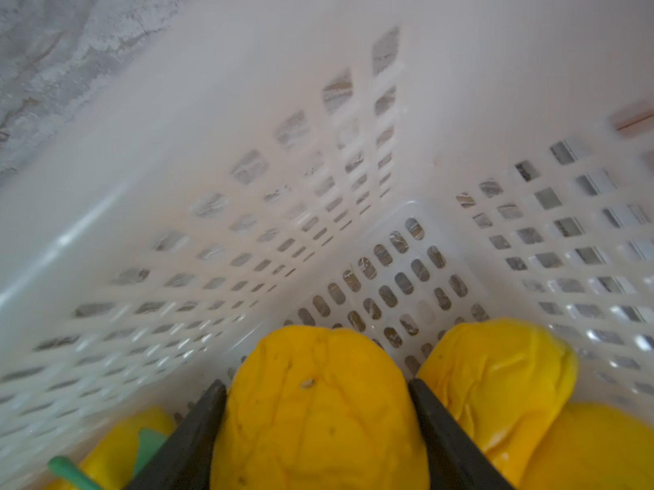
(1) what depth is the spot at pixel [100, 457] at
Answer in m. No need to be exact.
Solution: Its depth is about 0.11m.
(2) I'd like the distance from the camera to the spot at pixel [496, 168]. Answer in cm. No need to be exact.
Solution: The spot at pixel [496, 168] sits about 9cm away.
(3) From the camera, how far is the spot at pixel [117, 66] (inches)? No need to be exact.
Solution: Roughly 6in.
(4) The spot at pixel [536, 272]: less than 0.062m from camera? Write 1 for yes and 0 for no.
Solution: 0
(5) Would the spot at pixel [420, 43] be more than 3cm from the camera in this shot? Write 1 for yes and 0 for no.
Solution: 1
